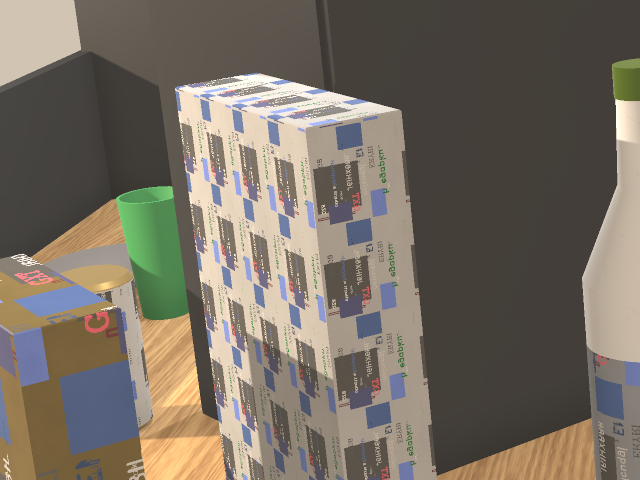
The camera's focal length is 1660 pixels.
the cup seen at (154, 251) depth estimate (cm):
153.0
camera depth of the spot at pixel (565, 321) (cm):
117.4
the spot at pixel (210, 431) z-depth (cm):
125.9
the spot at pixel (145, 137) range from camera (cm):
204.3
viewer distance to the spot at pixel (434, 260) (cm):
110.1
